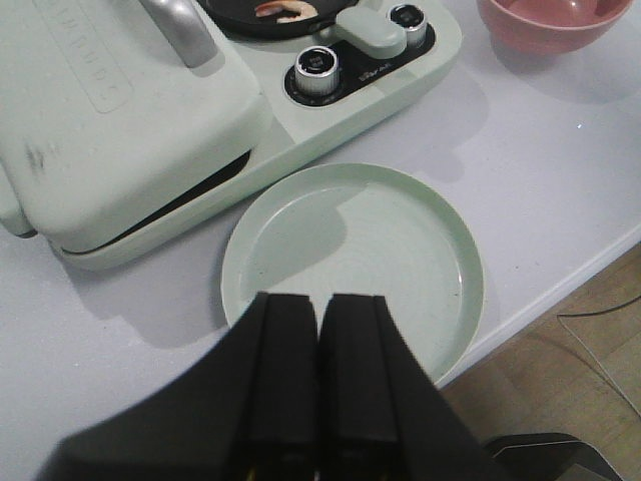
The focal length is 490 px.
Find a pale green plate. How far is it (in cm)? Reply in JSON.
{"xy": [344, 227], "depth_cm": 37.8}
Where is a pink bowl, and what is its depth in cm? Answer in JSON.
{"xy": [533, 25], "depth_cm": 40.7}
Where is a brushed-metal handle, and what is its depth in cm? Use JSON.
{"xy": [176, 17], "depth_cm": 28.6}
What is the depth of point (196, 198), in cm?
33.2
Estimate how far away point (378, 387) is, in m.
0.081
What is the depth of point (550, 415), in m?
1.027
